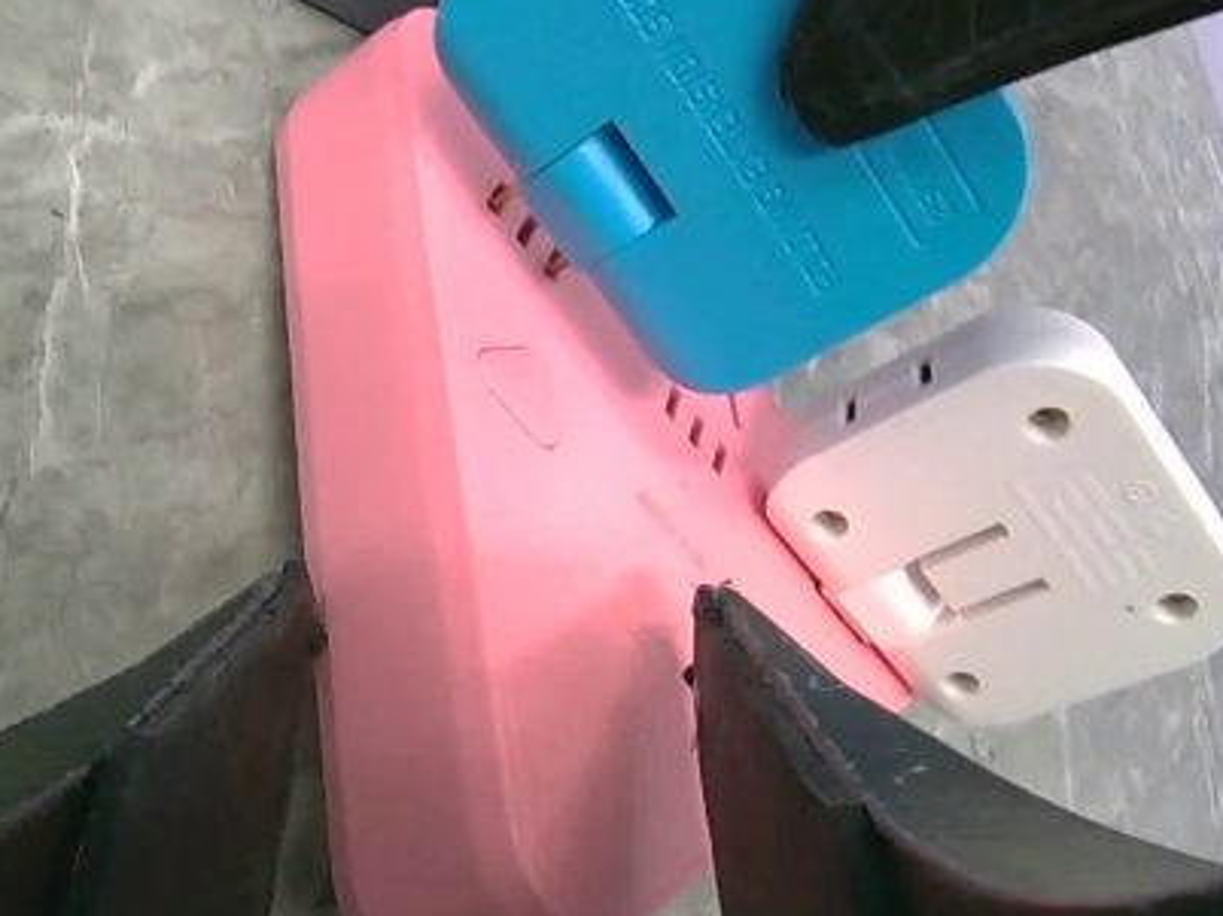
- For the white adapter at [996, 509], is its width over 10 centimeters?
- No
- What is the depth value of the pink power strip?
- Roughly 14.7 centimeters.
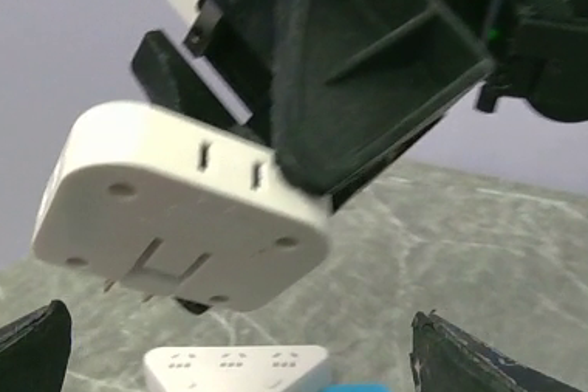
- For the white plug at [163, 205], is its width over 3 centimeters?
- Yes
- What is the depth value of the white plug at [163, 205]?
- Roughly 12.9 centimeters.
